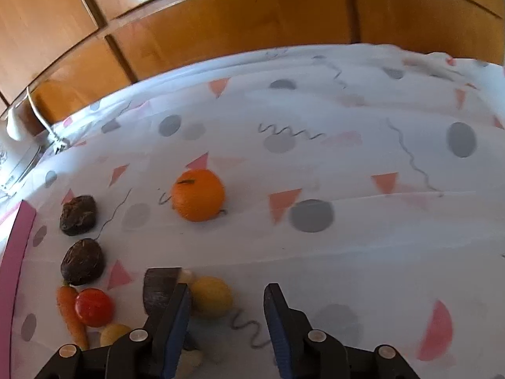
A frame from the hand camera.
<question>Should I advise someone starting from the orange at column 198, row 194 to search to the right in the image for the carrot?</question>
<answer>no</answer>
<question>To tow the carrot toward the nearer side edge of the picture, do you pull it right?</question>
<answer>no</answer>
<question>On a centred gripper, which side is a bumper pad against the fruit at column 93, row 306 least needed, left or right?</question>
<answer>right</answer>
